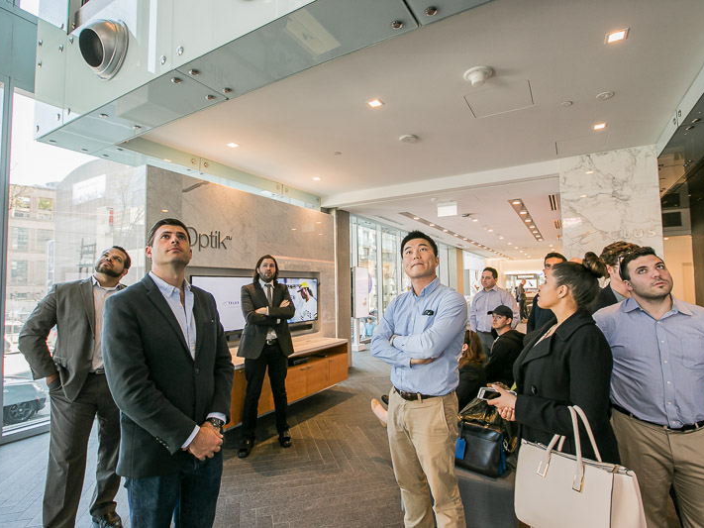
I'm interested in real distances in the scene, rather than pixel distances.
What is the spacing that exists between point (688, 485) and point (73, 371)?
133 inches

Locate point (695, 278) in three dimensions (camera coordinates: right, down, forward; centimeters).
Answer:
(396, 17, 436)

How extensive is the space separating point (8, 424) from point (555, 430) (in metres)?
5.03

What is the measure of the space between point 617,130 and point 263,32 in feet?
12.8

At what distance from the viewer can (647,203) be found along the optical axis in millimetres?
4487

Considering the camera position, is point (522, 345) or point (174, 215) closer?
point (522, 345)

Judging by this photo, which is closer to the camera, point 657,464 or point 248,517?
point 657,464

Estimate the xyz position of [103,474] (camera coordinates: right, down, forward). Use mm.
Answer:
(-1676, 1415, 2534)

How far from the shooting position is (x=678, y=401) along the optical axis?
5.48 ft

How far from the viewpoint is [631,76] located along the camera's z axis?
3.06m

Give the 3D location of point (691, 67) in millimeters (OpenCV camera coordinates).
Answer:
(2625, -1516, 2925)

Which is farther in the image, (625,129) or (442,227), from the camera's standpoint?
(442,227)

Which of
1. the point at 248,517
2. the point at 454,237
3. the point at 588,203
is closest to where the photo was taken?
the point at 248,517

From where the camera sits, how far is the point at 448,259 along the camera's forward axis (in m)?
15.4

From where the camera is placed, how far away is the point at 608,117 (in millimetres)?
3798

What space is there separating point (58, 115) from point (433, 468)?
417 centimetres

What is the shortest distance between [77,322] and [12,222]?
227 centimetres

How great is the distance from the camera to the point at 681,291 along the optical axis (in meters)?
4.35

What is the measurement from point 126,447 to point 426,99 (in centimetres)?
330

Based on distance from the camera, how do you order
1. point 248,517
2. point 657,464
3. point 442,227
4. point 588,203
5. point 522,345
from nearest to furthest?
point 657,464 < point 248,517 < point 522,345 < point 588,203 < point 442,227

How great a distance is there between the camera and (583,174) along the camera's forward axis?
192 inches

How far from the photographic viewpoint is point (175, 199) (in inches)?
165

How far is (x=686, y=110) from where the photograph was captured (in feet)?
11.0
